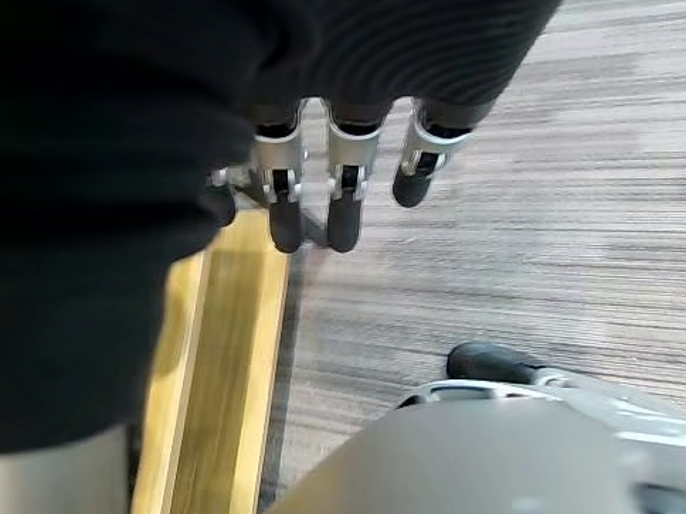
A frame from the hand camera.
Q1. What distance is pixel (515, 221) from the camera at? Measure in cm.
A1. 54.9 cm.

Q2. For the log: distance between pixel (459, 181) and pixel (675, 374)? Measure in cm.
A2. 31.7 cm.

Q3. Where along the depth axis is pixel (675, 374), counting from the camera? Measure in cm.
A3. 47.3 cm.

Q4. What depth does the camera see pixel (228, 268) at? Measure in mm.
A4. 543 mm.

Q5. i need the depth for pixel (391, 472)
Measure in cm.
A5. 10.9 cm.

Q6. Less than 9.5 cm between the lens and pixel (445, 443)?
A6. No.

